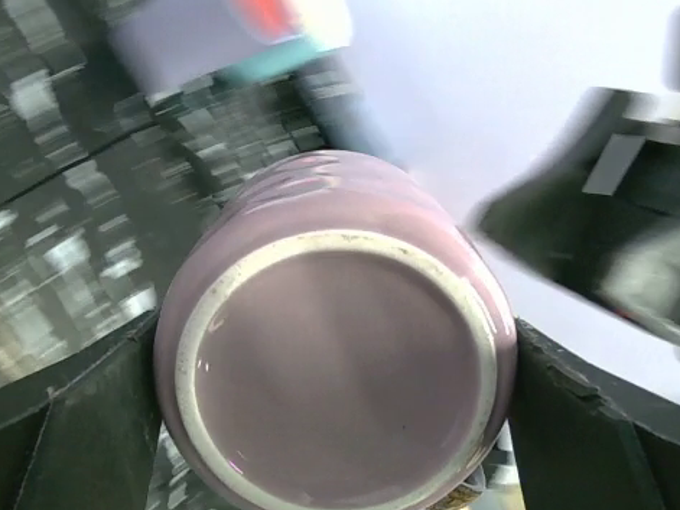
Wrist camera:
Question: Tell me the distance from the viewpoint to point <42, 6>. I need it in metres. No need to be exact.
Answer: I'd say 0.41 metres.

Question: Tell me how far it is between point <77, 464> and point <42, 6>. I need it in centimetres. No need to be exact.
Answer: roughly 42 centimetres

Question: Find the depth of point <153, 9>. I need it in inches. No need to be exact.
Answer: Roughly 17 inches from the viewpoint.

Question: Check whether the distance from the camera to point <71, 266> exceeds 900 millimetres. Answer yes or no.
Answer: no

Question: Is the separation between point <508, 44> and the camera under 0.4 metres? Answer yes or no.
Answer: no

